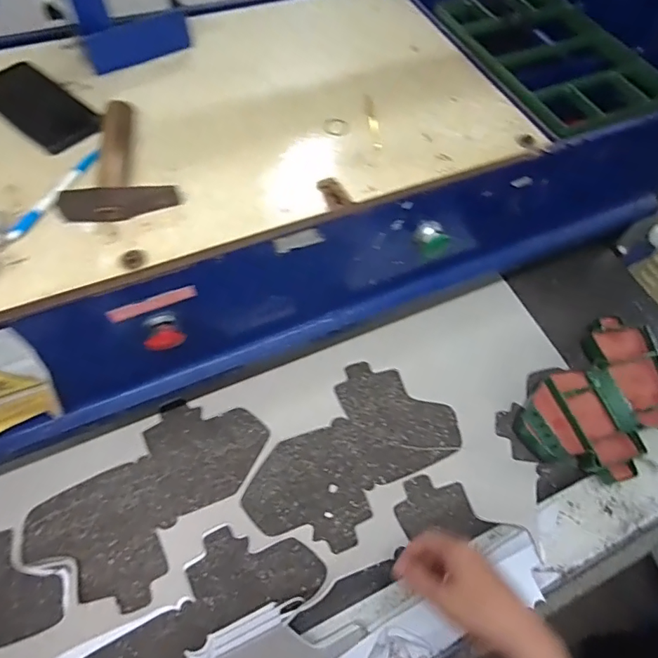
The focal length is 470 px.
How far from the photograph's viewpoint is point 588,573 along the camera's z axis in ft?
2.051

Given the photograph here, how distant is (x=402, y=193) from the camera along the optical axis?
0.500 meters

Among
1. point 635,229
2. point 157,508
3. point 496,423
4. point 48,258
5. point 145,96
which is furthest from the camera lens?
point 635,229

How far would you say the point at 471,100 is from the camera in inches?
23.17

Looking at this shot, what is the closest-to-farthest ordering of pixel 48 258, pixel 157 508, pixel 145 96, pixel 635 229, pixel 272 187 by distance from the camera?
pixel 48 258, pixel 272 187, pixel 145 96, pixel 157 508, pixel 635 229

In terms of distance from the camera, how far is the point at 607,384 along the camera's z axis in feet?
2.328

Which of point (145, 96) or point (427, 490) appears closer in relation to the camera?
point (145, 96)

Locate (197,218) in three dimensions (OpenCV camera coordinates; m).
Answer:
(-0.134, -0.114, 0.484)

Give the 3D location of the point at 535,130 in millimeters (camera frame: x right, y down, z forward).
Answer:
(250, -240, 552)

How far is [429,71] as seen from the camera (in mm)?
625

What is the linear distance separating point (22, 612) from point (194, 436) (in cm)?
26.9

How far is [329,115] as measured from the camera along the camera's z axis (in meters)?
0.565

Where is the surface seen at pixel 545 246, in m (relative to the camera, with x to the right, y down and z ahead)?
(0.344, -0.131, 0.732)

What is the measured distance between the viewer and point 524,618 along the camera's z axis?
0.391 meters

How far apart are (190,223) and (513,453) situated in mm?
539

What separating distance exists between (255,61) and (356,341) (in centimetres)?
43.1

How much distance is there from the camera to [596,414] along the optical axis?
2.268ft

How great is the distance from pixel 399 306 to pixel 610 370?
365 mm

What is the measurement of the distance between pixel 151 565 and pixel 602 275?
0.871m

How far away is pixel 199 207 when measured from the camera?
0.489m

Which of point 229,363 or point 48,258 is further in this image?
point 229,363

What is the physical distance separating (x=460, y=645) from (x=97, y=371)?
54.4 cm

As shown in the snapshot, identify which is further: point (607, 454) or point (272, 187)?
point (607, 454)
